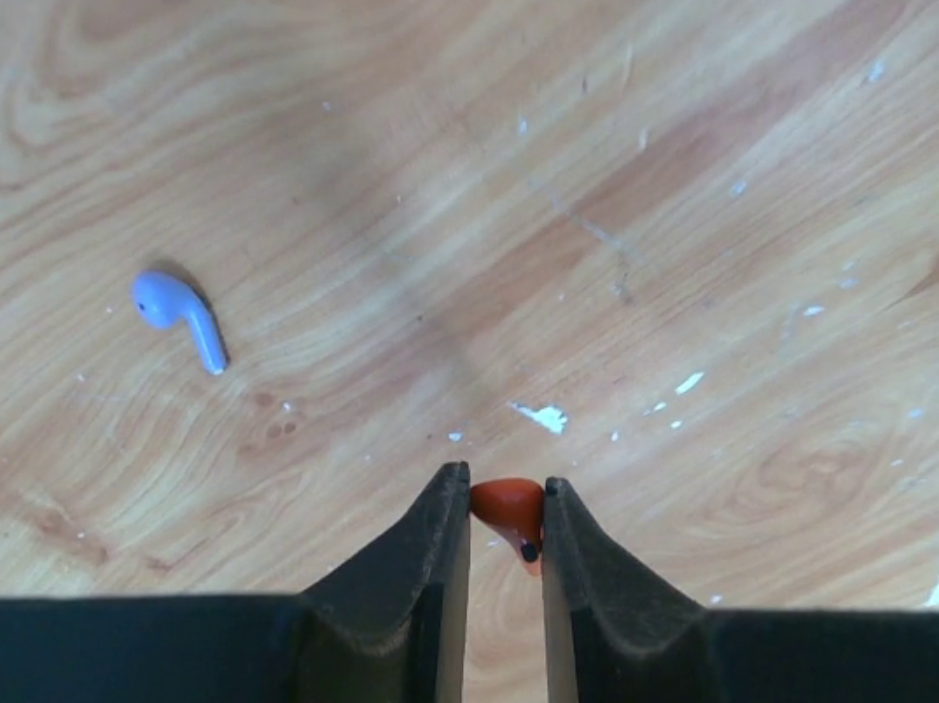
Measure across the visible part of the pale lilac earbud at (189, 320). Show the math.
Real size ≈ 2.9 cm
Opposite edges: (136, 278), (224, 349)
Size in the image = √((224 - 136)² + (349 - 278)²) = 113 px
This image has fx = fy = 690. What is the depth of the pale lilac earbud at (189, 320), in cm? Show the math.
Depth = focal length · real size / size in the image = 690 · 2.9 / 113 = 17.7 cm
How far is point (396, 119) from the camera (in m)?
0.171
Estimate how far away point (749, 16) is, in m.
0.157
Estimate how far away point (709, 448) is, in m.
0.203
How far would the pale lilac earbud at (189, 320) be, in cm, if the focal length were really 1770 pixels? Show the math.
Depth = focal length · real size / size in the image = 1770 · 2.9 / 113 = 45.4 cm
